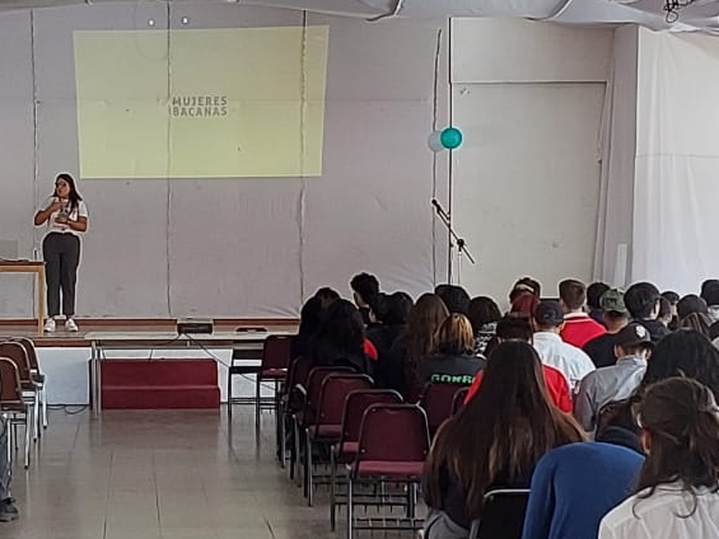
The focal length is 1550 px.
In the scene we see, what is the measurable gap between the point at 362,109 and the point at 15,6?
3923 millimetres

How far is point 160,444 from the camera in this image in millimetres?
10850

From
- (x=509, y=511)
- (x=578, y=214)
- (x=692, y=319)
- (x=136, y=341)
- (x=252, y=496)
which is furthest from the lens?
(x=578, y=214)

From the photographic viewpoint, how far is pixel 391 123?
17243 mm

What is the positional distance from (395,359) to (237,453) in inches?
93.2

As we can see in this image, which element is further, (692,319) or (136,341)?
(136,341)

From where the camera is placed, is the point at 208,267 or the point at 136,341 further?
the point at 208,267

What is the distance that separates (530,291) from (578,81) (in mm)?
7691

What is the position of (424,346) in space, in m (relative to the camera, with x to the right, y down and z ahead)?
(0.32, 0.38, 7.77)

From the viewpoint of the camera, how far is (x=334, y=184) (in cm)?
1720

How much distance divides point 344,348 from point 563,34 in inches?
334

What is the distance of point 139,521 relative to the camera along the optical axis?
7811 mm

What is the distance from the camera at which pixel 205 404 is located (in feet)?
43.6

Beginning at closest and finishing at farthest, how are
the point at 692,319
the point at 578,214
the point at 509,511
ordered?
the point at 509,511, the point at 692,319, the point at 578,214

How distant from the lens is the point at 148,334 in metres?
15.3

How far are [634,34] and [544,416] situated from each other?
1118 centimetres

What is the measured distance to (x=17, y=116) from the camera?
16.8 m

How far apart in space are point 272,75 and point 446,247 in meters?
2.66

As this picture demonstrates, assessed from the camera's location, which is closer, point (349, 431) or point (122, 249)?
point (349, 431)

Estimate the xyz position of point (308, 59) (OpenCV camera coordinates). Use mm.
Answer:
(-560, -2286, 16994)

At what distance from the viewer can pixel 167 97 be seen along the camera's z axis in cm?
1684

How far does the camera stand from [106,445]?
10766mm

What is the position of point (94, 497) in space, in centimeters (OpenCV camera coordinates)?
(-148, 128, 854)
